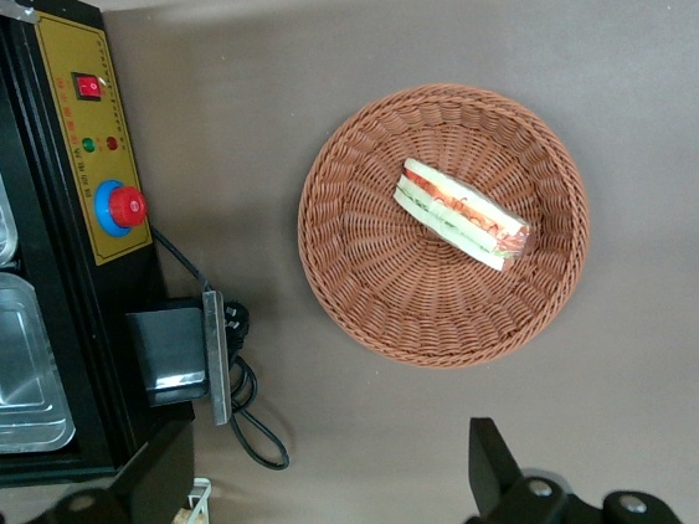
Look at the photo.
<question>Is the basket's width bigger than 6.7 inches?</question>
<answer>Yes</answer>
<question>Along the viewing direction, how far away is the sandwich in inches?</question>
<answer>~17.2 inches</answer>
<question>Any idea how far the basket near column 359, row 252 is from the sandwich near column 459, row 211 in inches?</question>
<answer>~5.8 inches</answer>
